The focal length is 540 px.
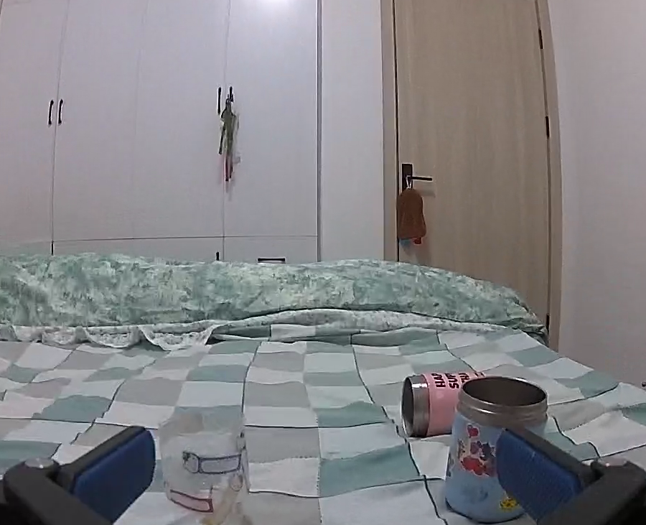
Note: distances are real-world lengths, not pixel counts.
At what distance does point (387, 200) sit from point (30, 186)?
5.334 ft

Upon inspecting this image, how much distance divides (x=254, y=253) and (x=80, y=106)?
3.475ft

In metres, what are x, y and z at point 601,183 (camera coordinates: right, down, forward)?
(1.187, -0.353, 2.062)

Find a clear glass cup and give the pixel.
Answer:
(207, 483)

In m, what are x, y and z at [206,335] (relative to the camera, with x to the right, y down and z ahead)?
(-0.242, 0.150, 1.087)

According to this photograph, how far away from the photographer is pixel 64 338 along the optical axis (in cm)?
102.5

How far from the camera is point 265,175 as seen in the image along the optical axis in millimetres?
2258

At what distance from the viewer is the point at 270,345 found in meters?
1.041

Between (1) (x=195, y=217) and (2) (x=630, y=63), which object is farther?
(1) (x=195, y=217)

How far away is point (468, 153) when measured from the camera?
2313 mm

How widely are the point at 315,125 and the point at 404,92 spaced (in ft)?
1.397

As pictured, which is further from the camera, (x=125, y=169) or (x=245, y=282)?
(x=125, y=169)

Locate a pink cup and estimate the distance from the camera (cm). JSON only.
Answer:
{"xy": [437, 402], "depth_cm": 56.6}

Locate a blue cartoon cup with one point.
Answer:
(484,451)

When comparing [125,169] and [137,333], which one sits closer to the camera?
[137,333]

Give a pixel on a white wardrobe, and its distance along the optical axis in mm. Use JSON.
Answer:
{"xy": [157, 77], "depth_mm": 2206}

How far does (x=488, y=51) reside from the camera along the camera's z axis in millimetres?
2301

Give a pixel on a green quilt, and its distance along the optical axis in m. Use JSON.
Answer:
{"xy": [214, 289], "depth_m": 1.211}

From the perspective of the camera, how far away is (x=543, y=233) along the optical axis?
7.702 feet

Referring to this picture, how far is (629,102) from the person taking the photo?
1810mm

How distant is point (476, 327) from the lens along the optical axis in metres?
1.134

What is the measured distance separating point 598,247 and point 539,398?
1982 mm
